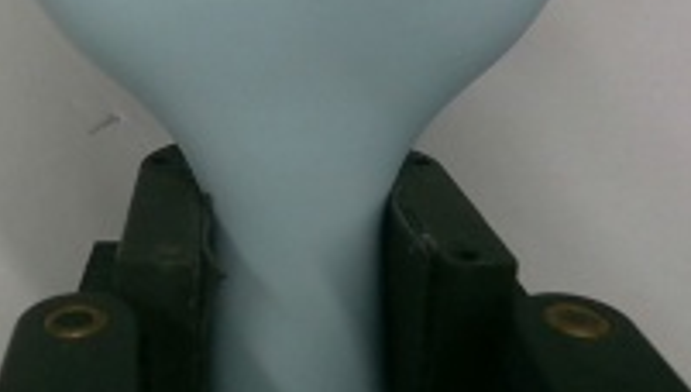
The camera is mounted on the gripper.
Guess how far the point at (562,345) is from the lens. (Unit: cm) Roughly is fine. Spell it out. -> Seven centimetres
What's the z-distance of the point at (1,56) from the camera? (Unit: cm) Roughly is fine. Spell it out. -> Thirteen centimetres
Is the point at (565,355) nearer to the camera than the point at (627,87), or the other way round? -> The point at (565,355)
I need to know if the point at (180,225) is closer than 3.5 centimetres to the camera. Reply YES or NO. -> NO
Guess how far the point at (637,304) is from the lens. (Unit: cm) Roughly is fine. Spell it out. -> Sixteen centimetres
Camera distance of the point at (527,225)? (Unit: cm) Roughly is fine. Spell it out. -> Fifteen centimetres
